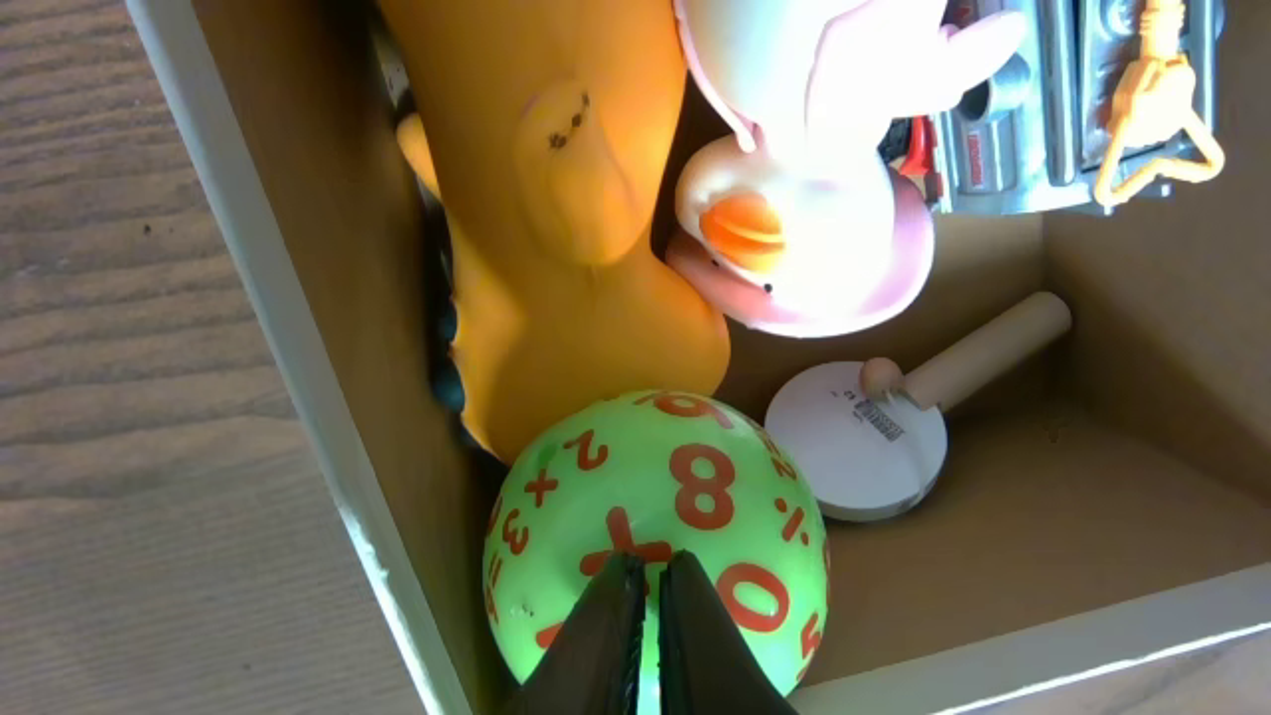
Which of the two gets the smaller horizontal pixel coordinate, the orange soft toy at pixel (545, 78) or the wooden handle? The orange soft toy.
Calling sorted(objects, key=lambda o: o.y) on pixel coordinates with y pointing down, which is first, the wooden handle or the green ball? The wooden handle.
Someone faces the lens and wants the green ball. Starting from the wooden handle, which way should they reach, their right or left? Right.
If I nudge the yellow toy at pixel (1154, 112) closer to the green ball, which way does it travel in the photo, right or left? Left.
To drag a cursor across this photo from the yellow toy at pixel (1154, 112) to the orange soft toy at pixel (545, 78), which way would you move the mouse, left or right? Left.
